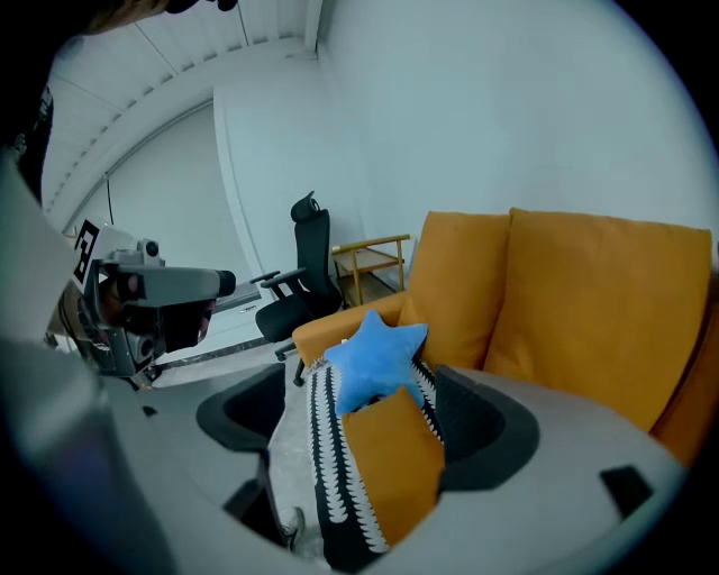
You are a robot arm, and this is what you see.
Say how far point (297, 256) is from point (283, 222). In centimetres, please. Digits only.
29
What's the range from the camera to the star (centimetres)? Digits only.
45
